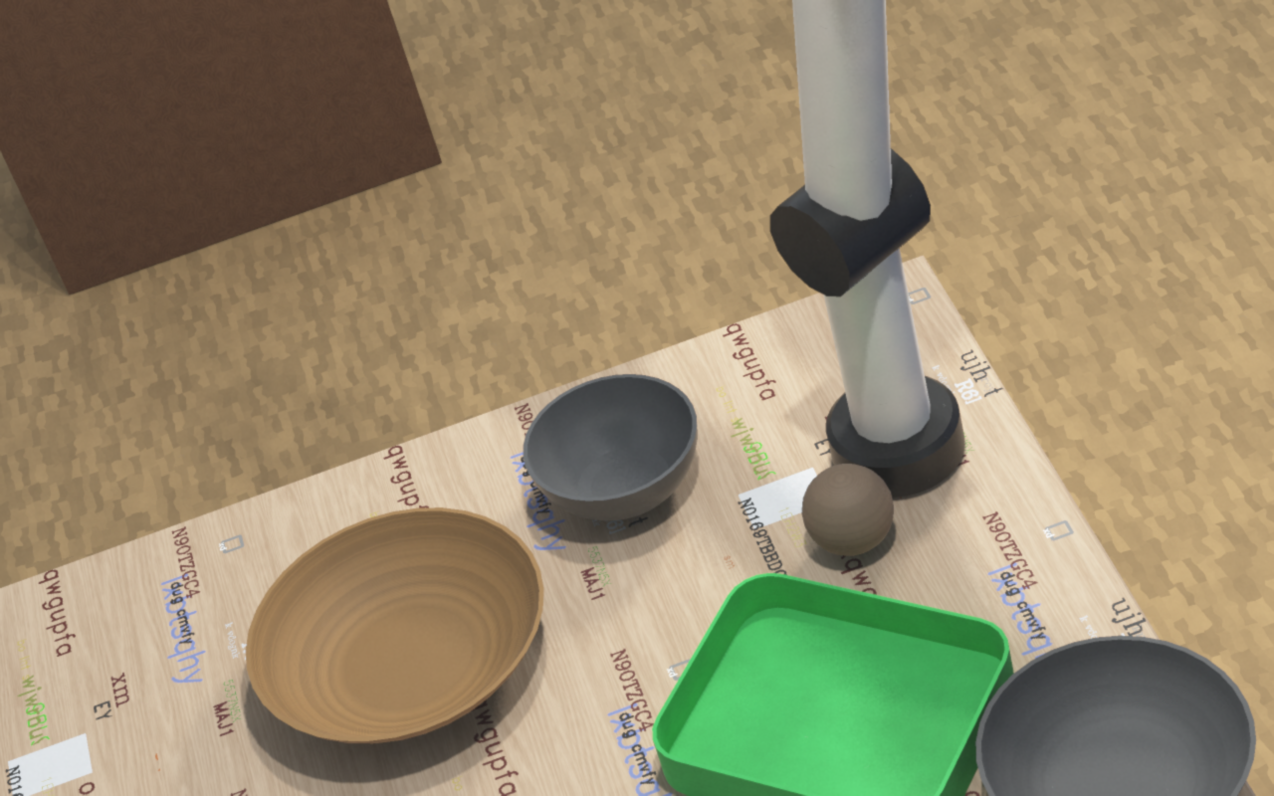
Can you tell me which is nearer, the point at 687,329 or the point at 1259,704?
the point at 1259,704

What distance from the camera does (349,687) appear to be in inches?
65.87

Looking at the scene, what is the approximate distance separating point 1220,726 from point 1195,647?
44.50 inches

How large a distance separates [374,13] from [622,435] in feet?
5.233

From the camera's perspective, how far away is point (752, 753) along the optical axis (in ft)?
5.141

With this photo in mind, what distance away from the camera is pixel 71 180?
328.9cm

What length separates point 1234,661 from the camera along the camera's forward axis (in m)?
2.577

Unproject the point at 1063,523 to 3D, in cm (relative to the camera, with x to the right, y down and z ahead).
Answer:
(26.2, 7.7, 164.9)

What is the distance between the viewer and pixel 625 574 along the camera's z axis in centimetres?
169.8

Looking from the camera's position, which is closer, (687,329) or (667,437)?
(667,437)

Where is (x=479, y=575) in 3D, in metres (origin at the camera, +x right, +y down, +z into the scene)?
(-0.100, 0.113, 1.705)

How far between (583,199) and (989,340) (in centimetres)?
59.8

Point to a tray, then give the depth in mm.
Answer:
(830, 696), 1586 mm

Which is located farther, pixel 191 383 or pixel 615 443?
pixel 191 383

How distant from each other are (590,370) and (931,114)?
1.836 ft

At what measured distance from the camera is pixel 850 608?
5.294ft

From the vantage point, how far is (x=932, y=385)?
67.38 inches

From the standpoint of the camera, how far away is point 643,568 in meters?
1.698
